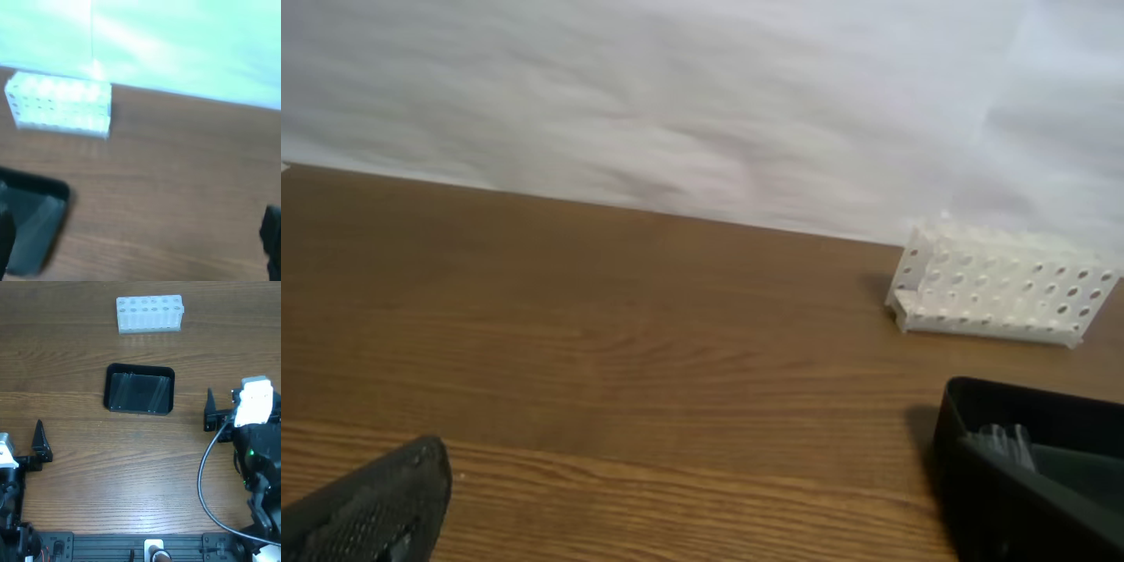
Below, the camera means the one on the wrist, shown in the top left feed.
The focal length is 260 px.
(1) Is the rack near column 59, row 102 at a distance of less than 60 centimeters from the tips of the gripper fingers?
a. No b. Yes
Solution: b
